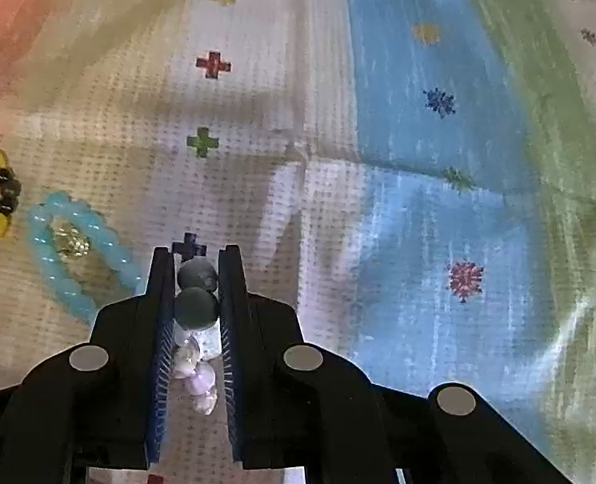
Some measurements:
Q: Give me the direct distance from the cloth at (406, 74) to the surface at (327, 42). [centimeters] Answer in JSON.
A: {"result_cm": 5}
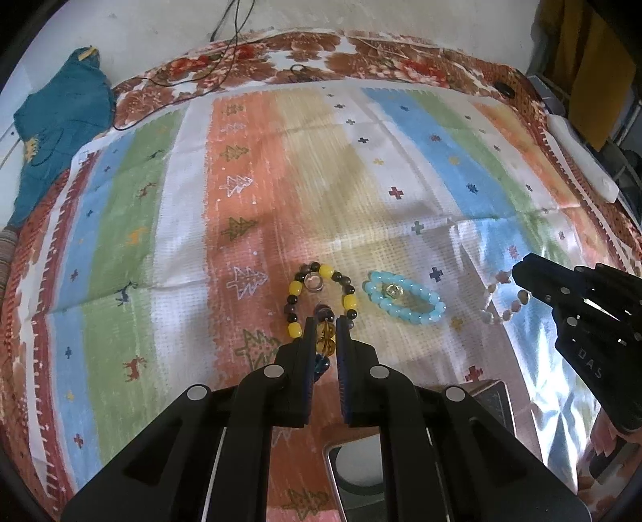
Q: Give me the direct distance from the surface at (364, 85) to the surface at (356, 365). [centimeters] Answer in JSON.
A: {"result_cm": 59}
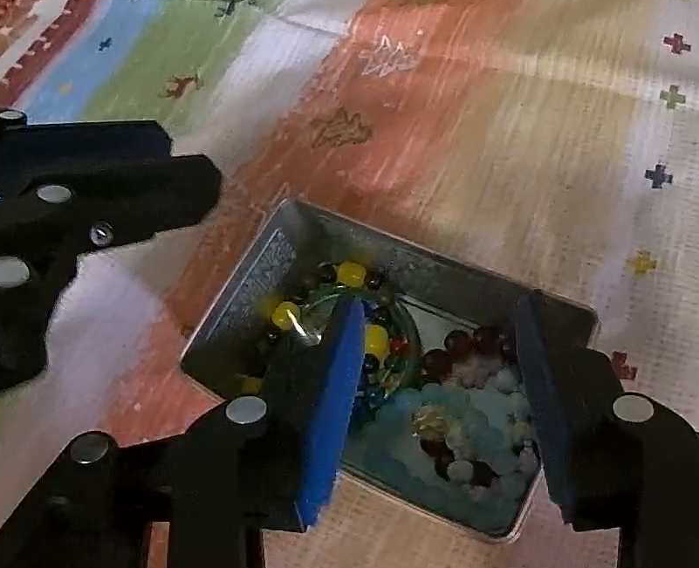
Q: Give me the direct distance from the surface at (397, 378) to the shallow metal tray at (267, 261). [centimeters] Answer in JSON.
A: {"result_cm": 8}
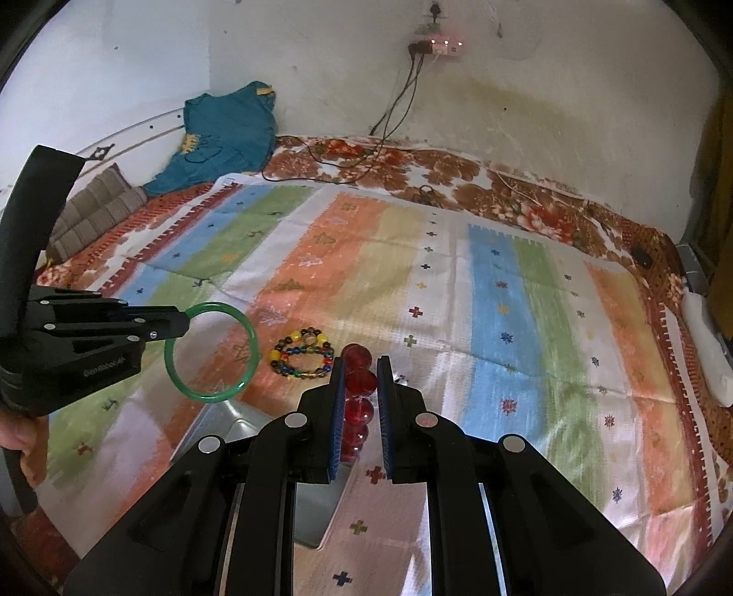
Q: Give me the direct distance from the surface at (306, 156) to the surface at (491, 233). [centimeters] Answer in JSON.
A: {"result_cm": 62}
